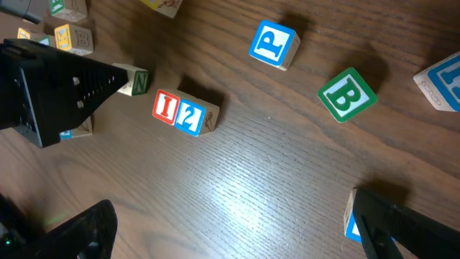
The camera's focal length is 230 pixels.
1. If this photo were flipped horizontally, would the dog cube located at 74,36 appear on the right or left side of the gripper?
Right
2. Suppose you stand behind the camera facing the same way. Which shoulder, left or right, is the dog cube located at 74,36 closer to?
Left
